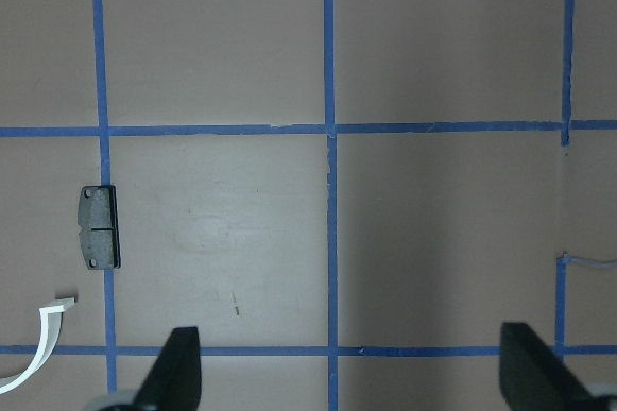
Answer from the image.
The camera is 517mm above the tabletop.
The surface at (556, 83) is 0mm above the tabletop.
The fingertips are 360mm off the tabletop.
